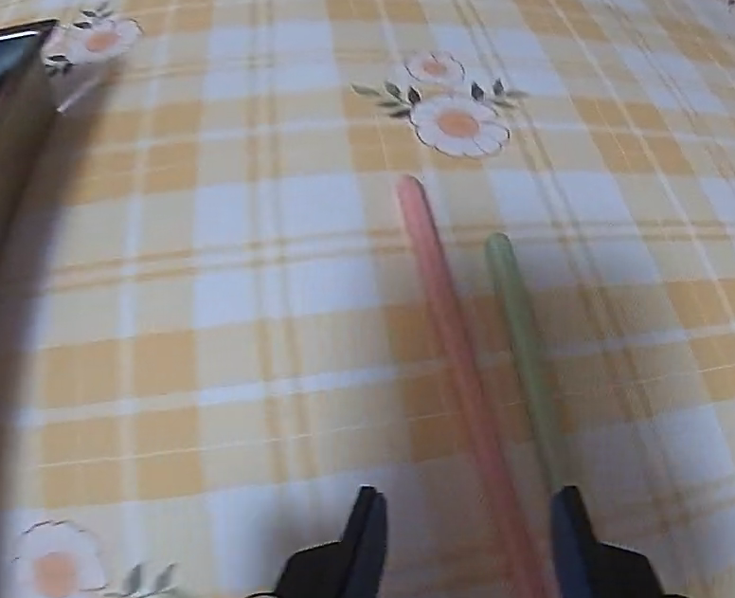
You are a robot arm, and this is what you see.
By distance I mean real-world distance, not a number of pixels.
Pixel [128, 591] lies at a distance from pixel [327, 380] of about 8 centimetres.
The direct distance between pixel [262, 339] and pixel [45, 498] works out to 8 centimetres.
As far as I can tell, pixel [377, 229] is 19 centimetres from the camera.
